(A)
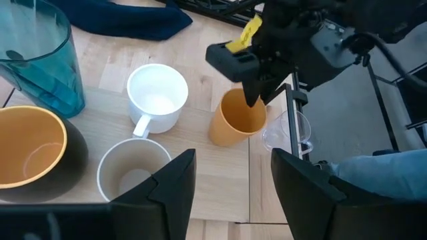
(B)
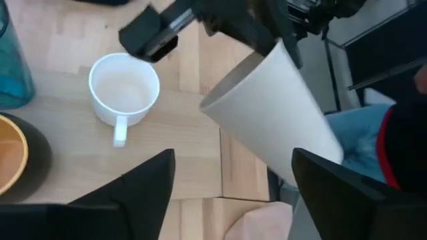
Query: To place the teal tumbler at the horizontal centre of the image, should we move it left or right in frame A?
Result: right
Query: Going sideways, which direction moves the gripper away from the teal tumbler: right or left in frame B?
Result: right
